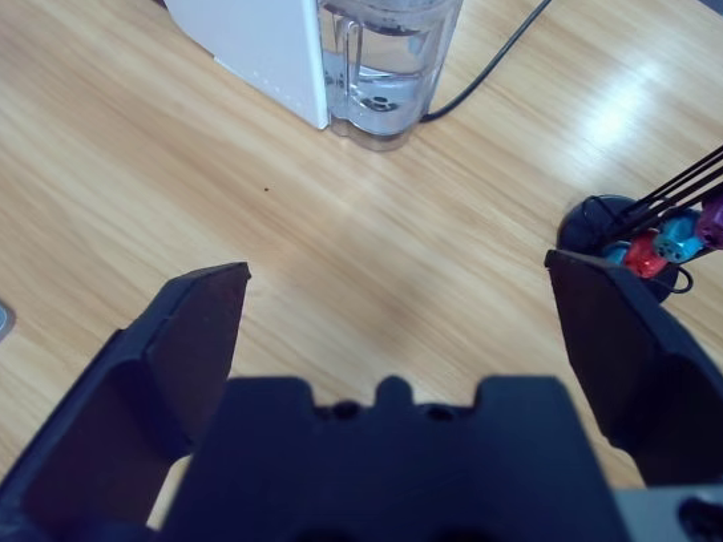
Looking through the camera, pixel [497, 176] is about 14.3 in away.
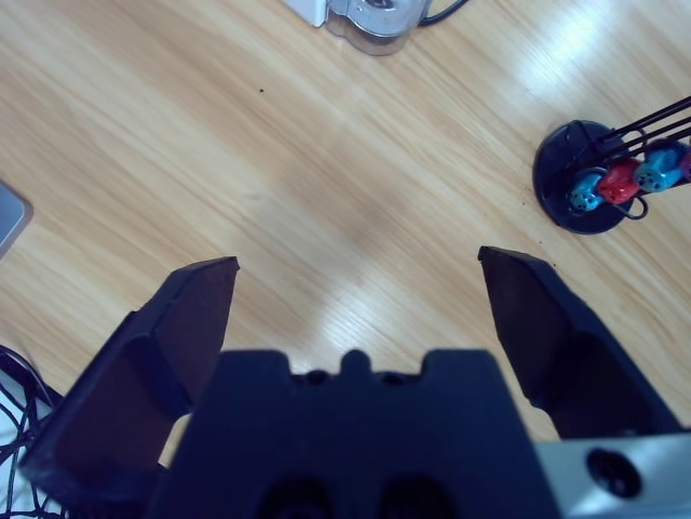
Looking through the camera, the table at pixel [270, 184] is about 11.0 in away.
